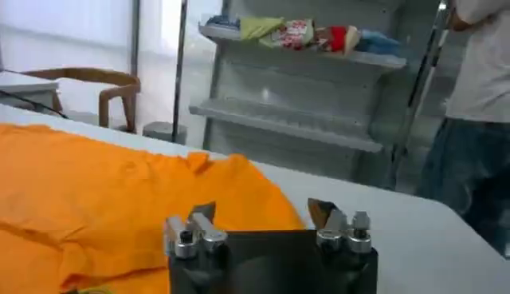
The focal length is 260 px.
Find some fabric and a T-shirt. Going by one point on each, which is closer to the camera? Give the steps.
Fabric: at (257, 26), depth ~ 110.3 cm
T-shirt: at (479, 102), depth ~ 83.2 cm
Compare the depths: 83.2 < 110.3
Closer to the camera: T-shirt
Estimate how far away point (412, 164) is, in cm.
120.5
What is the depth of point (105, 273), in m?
0.222
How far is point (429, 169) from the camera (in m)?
1.002
